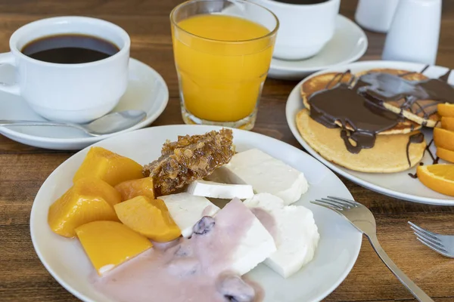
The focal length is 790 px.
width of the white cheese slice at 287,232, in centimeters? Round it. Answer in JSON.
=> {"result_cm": 5}
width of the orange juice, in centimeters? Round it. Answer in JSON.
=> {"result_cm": 8}
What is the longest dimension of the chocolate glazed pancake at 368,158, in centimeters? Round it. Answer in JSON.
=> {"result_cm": 10}
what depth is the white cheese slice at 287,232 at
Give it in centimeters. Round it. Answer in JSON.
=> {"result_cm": 52}
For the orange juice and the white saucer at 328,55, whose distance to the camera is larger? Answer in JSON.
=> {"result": "white saucer"}
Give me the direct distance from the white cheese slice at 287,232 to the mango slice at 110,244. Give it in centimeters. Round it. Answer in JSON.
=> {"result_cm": 12}
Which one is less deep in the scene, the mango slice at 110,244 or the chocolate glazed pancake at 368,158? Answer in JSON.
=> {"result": "mango slice"}
